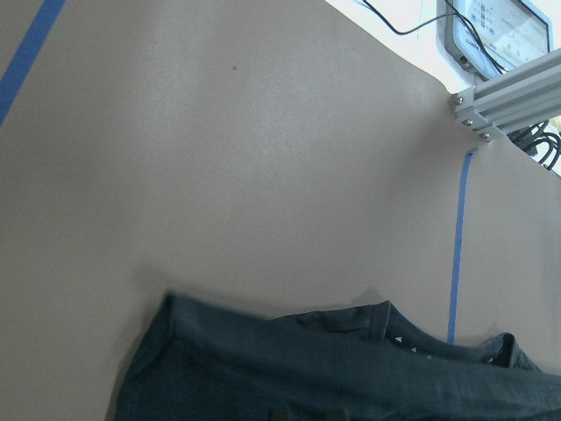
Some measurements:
the spot at (152, 173) depth - 10 inches
deeper object, the spot at (529, 189) vs the spot at (40, 102) - the spot at (529, 189)
lens-to-spot at (88, 149) distance - 10 inches
the spot at (185, 31) depth - 12 inches
camera range to the spot at (202, 140) - 11 inches
measured depth of the spot at (287, 343) - 11 inches
